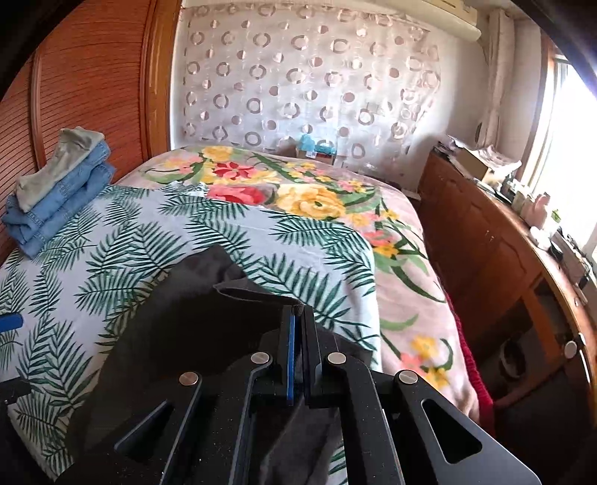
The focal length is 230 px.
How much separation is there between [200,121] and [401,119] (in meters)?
1.791

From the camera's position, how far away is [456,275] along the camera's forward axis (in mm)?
1236

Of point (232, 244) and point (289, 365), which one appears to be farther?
point (232, 244)

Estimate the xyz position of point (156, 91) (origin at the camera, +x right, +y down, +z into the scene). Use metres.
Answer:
(-1.261, -1.484, 1.435)

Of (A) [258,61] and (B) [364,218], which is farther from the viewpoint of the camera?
(A) [258,61]

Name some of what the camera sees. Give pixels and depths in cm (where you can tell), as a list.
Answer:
- wooden cabinet (504, 261)
- black pants (179, 317): 18.2 cm
- wooden headboard (93, 97)

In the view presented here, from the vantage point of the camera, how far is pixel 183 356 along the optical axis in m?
0.158

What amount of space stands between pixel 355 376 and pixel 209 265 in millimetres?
208

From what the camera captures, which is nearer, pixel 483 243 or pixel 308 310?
pixel 308 310

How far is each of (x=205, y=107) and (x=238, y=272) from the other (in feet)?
7.102

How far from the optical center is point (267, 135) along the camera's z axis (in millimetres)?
1865

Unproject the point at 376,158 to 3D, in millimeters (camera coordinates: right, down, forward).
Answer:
(687, -849, 1830)

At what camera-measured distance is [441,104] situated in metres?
1.401

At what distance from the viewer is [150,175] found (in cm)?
91.8

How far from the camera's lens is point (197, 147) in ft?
4.039

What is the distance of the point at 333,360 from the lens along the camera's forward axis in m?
0.075

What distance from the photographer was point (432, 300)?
0.646m

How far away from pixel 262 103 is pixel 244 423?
2.124 metres
